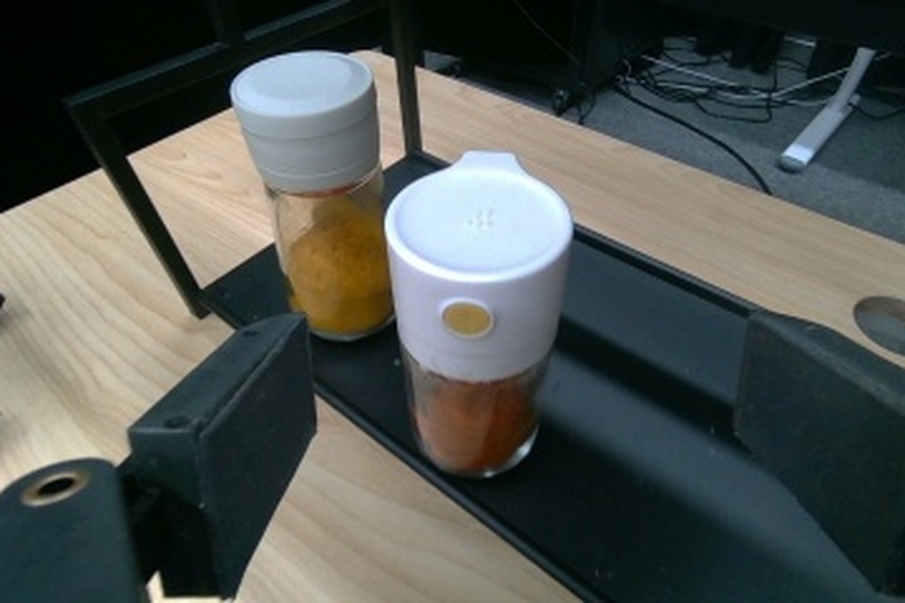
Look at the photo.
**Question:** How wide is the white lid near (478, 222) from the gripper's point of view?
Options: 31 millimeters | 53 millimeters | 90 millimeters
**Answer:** 53 millimeters

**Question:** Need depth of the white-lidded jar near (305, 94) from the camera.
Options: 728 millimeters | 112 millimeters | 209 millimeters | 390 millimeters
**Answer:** 209 millimeters

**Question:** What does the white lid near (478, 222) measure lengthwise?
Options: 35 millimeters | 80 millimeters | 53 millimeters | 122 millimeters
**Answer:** 80 millimeters

